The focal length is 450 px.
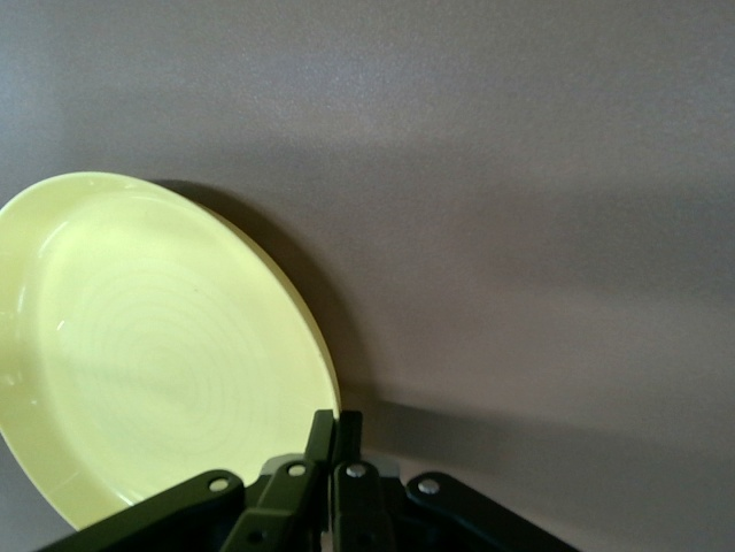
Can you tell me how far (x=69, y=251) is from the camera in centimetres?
18.7

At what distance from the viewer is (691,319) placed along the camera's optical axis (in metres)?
0.12

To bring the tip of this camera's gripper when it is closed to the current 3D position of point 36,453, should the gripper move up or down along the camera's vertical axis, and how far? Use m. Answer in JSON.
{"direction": "down", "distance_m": 0.024}

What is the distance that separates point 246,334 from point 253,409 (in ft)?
0.11

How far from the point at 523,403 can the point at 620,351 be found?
0.03 metres

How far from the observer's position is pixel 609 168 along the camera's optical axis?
11.9cm

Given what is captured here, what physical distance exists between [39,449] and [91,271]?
0.10m

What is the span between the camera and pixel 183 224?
16.3 centimetres

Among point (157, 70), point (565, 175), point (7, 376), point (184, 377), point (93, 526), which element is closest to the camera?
point (93, 526)

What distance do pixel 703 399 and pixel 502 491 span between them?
7.0cm

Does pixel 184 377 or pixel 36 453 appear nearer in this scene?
pixel 184 377

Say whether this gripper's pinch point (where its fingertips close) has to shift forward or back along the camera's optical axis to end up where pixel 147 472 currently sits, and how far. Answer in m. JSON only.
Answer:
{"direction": "forward", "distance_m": 0.048}

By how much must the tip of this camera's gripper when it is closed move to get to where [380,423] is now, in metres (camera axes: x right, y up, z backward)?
(0.015, 0.006, -0.001)

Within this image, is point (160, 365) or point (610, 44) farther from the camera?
point (160, 365)

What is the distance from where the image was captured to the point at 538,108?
121 mm

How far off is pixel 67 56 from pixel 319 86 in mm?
108

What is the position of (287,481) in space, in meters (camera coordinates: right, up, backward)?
(-0.021, -0.052, -0.113)

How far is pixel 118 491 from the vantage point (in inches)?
8.51

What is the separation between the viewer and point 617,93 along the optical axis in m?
0.12

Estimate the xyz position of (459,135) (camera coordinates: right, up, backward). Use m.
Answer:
(0.026, 0.042, -0.130)

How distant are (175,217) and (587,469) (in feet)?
0.55

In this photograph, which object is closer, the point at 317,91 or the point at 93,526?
the point at 93,526

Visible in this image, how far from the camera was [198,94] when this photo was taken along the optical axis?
15.5cm

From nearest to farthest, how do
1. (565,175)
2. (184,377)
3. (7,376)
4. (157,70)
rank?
(565,175), (157,70), (184,377), (7,376)

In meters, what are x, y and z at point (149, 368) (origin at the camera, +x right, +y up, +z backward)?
(-0.097, -0.040, -0.193)

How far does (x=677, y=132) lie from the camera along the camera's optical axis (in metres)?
0.11

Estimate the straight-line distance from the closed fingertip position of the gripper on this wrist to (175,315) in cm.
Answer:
8.3
